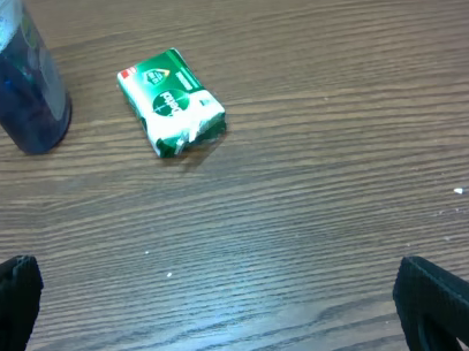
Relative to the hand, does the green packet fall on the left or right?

left

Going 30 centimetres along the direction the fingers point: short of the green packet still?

no

